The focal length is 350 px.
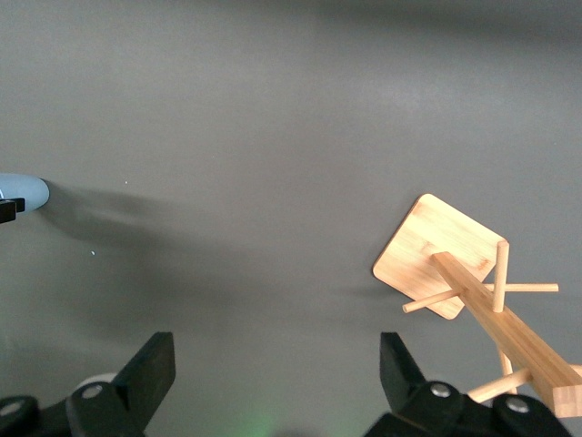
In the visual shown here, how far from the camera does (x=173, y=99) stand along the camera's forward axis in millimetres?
579

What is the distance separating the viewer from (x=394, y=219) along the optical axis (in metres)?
0.57

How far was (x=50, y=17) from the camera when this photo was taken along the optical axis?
57.9 centimetres

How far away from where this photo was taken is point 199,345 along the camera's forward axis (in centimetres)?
64.8

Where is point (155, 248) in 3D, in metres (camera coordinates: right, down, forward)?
(-0.246, 0.050, 0.626)

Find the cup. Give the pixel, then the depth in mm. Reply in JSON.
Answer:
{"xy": [22, 194], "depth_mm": 567}

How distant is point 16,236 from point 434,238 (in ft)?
2.46

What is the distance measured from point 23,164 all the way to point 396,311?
0.71 metres

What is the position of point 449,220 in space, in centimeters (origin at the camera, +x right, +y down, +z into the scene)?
(24.3, 0.2, 54.7)

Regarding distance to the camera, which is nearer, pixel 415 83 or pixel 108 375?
pixel 415 83

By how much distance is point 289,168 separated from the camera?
1.886 ft

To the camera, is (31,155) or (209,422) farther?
(209,422)

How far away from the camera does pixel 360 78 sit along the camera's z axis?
539 millimetres

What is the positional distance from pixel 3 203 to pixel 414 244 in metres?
0.59

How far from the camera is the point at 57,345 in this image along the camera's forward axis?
2.249 ft

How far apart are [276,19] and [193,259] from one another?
41.5 cm

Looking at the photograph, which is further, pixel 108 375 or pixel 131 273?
pixel 108 375

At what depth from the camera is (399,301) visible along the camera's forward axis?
1.936ft
